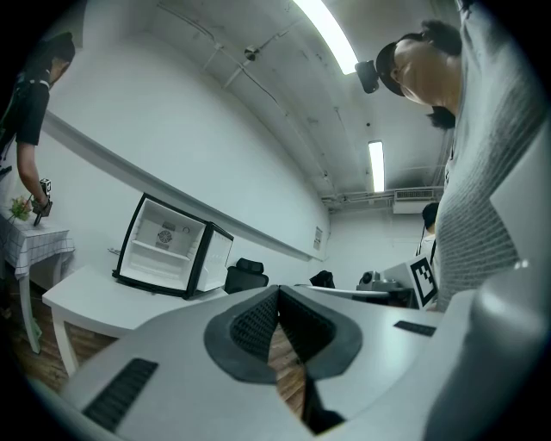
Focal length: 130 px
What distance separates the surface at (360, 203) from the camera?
The camera is 3.60 m from the surface at (360, 203).
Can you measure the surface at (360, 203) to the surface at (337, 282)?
approx 2.43 m
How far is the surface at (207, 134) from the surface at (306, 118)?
Close to 1.66 m.
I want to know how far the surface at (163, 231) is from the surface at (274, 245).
Roughly 1.68 m in a straight line.
